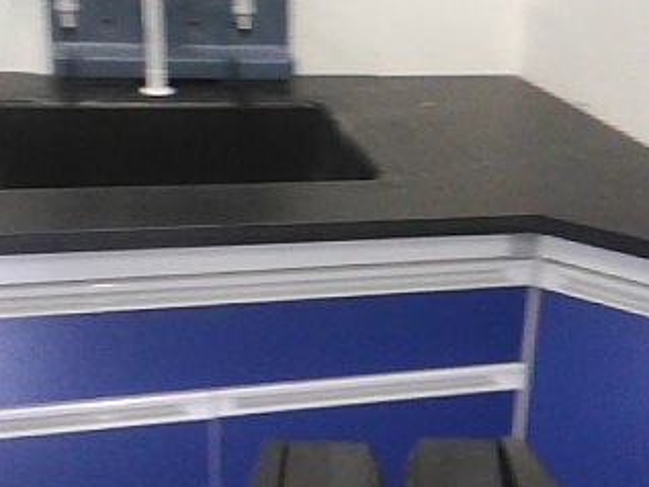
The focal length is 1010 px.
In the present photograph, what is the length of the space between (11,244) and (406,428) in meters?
0.50

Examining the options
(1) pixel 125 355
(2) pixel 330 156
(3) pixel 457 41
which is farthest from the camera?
(3) pixel 457 41

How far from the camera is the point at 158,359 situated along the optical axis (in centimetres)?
113.2

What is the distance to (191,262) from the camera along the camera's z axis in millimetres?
1097

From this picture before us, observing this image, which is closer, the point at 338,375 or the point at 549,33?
the point at 338,375

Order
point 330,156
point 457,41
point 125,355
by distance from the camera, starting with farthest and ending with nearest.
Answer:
point 457,41 → point 330,156 → point 125,355

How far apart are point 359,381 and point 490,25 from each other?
89.7 cm

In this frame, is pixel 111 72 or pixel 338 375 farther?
pixel 111 72

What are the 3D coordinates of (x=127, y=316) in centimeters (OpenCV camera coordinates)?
(-21.1, 7.8, 110.6)

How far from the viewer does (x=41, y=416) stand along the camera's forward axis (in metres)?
1.13

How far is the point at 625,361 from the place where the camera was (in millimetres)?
1139

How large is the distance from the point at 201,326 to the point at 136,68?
0.66 m

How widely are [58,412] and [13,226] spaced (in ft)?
0.71

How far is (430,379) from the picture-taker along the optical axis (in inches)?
47.58

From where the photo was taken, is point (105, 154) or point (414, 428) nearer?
point (414, 428)

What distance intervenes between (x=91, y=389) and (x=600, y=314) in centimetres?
57.8

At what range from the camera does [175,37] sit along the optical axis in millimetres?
1672

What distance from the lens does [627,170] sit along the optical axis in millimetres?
1319

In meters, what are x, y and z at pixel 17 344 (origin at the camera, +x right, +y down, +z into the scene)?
(-0.322, 0.107, 1.093)

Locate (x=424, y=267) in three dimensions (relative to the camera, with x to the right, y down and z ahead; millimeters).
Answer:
(115, 27, 1156)

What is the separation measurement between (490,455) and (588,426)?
1.13 m

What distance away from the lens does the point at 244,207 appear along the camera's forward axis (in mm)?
1130

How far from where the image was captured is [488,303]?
1189mm
